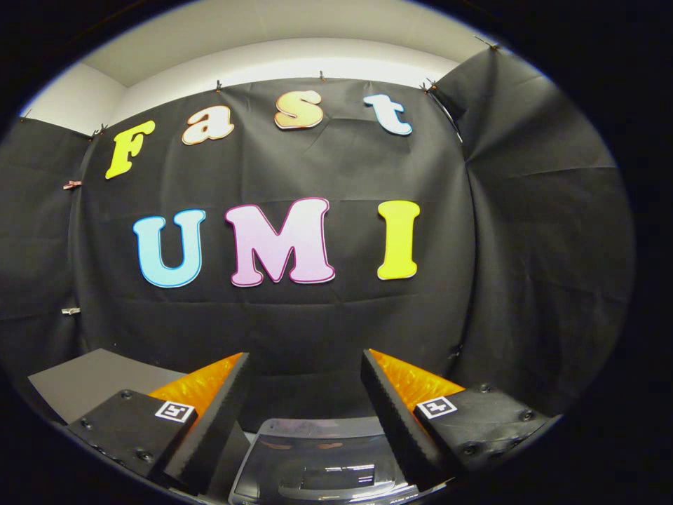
Operator: Distance, the point at (x=383, y=293) to the point at (x=196, y=134)?
(1) 42 inches
(2) 20 inches
Robot: 1
Operator: The point at (x=451, y=122) or the point at (x=170, y=130): which one is nearer the camera?
(1) the point at (x=170, y=130)
(2) the point at (x=451, y=122)
Robot: 1
Operator: camera to the point at (x=196, y=134) distance pls
(1) 27 inches
(2) 13 inches
Robot: 1
